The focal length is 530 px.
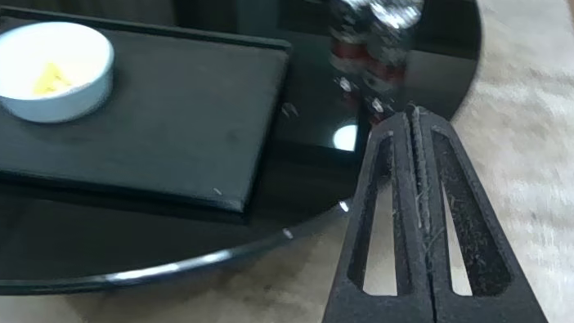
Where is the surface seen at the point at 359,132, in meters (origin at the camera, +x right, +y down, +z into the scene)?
(0.078, -0.031, 0.560)

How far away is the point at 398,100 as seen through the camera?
59.6cm

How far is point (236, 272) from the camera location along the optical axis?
0.96 metres

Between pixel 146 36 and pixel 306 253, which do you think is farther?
pixel 306 253

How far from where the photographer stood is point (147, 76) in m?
0.61

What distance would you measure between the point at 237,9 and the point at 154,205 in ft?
1.10

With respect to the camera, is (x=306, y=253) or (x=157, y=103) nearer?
(x=157, y=103)

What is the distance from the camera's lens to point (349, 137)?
1.822 feet

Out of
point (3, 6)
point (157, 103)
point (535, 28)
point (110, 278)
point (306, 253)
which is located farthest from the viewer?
point (535, 28)

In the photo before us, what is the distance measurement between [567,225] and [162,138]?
846 millimetres

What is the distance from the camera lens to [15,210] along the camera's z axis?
0.50m

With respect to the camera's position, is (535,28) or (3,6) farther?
(535,28)

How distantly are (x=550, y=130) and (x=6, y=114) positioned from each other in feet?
3.59

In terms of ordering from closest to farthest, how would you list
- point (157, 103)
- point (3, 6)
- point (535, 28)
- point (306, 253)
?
point (157, 103) < point (3, 6) < point (306, 253) < point (535, 28)

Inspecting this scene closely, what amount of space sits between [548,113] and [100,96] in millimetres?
1058

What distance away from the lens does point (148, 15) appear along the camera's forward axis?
70.7 cm

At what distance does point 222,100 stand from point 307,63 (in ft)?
0.39

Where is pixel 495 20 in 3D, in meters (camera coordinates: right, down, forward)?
(0.620, -0.422, 1.485)

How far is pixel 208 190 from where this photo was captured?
0.50 m

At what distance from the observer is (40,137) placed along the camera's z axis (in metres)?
0.55

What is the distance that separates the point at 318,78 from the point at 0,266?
359 mm

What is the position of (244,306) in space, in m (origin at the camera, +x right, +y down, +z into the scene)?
(-0.068, 0.245, 0.920)

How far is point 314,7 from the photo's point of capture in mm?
727
